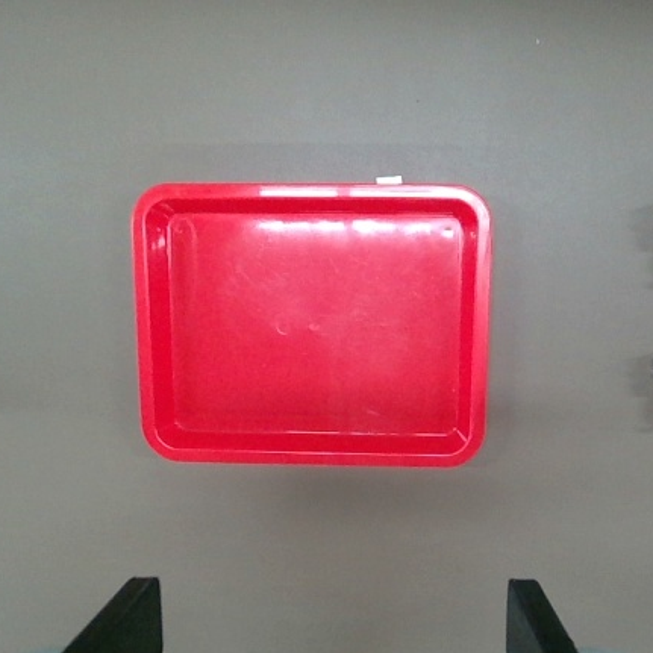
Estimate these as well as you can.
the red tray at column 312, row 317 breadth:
0.327 m
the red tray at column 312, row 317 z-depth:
0.577 m
